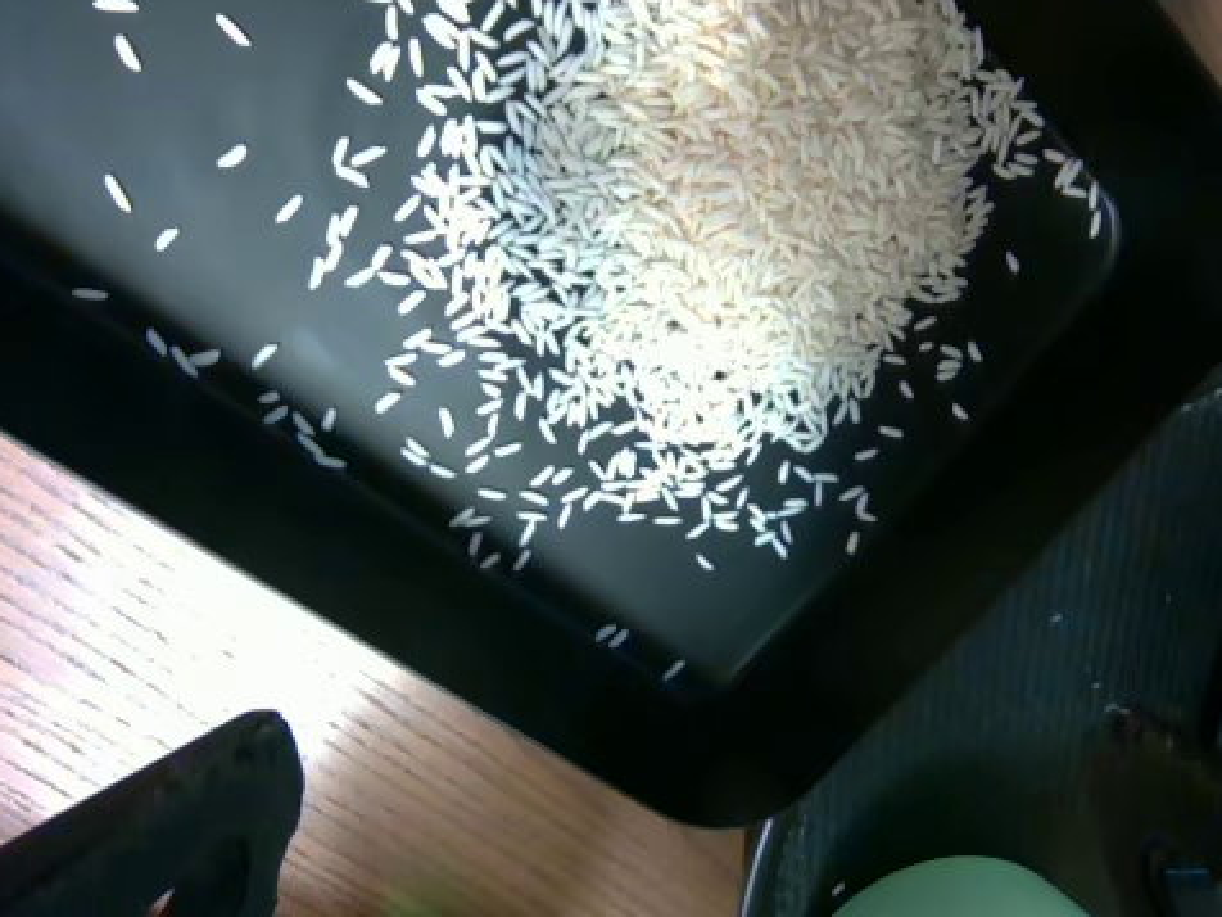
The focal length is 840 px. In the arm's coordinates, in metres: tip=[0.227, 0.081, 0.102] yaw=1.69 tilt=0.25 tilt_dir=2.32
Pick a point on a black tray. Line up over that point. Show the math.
Black tray: pixel (11, 116)
Going straight down, the gripper lands at: (599, 457)
Error right in the picture ~ -0.109 m
Error up in the picture ~ 0.072 m
Picture right, in the arm's axes = (cos(yaw), sin(yaw)) = (cos(1.69), sin(1.69)) = (-0.119, 0.993)
Picture up, in the arm's axes = (-sin(yaw), cos(yaw)) = (-0.993, -0.119)
Move = error right * picture right + error up * picture up = -0.109 * (-0.119, 0.993) + 0.072 * (-0.993, -0.119) = (-0.059, -0.117) m
Target = tip + move = (0.227, 0.081) + (-0.059, -0.117) = (0.168, -0.036) m
Length of the move = sqrt((-0.059)**2 + (-0.117)**2) = 0.131 m
Lined up before the move (within 0.02 m)? 0.131 >= 0.02, so no
